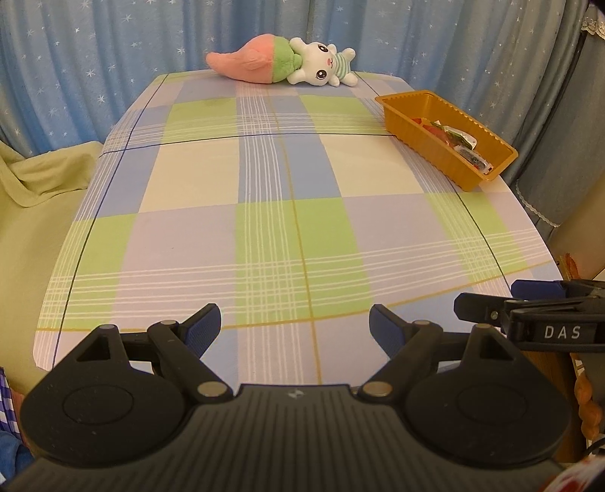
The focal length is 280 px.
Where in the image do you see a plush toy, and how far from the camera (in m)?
(284,64), 0.581 m

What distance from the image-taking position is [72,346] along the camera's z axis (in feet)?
0.754

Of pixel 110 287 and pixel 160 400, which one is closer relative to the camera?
pixel 160 400

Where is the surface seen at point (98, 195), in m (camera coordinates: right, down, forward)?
(-0.320, -0.073, 0.374)

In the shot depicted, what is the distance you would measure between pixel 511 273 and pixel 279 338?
0.352 metres

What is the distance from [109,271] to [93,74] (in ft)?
2.730

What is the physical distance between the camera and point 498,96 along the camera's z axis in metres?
0.960

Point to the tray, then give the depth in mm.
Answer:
[424, 133], 429 mm

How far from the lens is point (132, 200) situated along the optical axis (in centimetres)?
37.1

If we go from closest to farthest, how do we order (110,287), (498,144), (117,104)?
(110,287) → (498,144) → (117,104)

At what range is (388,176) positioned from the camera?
44.2 centimetres

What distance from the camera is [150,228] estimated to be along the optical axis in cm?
34.2

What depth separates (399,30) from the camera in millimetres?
696

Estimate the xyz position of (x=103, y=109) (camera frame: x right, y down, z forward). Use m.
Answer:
(-0.701, -0.473, 0.773)

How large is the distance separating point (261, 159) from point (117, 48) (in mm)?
746

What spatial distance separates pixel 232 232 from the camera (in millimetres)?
348

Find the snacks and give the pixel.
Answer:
[454,138]

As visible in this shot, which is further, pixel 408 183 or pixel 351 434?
pixel 408 183

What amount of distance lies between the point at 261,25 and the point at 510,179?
55.65 inches

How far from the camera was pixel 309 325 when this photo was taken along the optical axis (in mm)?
280
